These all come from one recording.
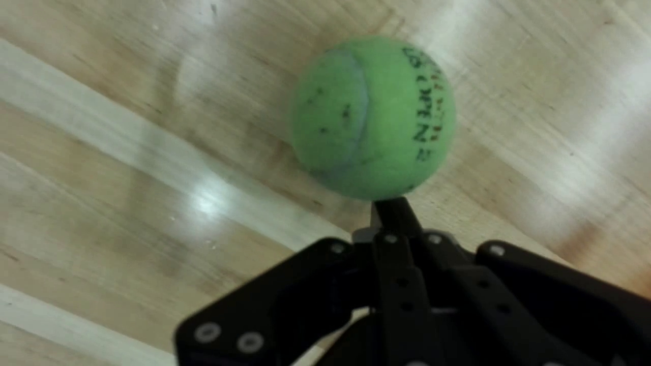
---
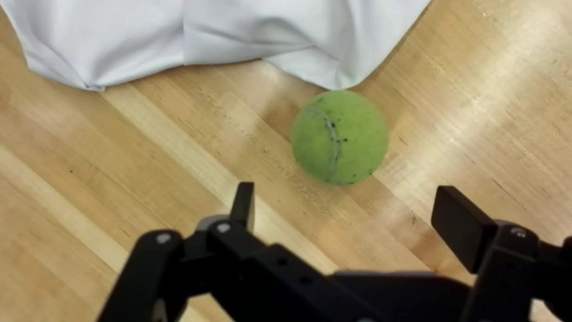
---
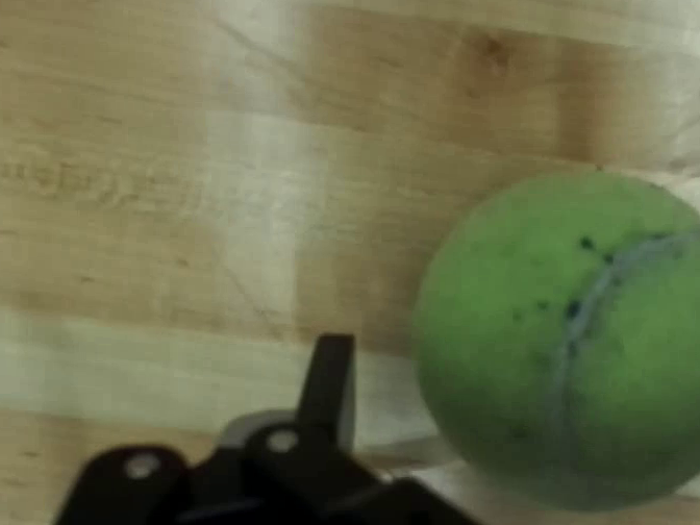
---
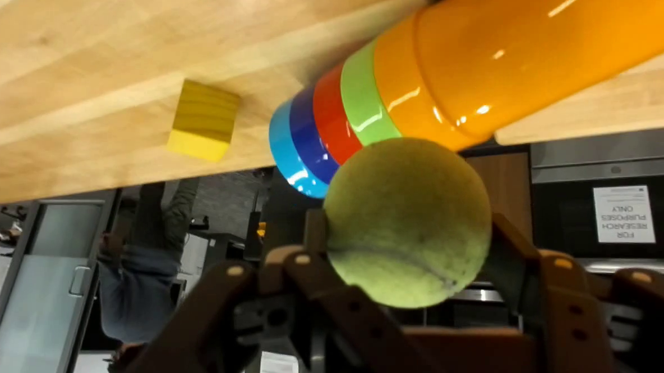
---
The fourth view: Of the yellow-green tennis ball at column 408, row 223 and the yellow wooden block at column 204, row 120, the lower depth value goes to the yellow-green tennis ball.
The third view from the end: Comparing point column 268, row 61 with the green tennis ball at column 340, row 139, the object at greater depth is point column 268, row 61.
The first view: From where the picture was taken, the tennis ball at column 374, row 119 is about 4.9 inches away.
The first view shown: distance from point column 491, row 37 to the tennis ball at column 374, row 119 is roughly 3.6 inches
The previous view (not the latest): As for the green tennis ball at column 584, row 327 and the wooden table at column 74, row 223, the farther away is the wooden table.
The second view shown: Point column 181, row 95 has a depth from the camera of 10.6 inches.
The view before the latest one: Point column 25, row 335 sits 7.7 inches from the camera.
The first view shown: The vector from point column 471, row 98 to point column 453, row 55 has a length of 0.9 inches.
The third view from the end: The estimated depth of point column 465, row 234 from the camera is 5.2 inches.
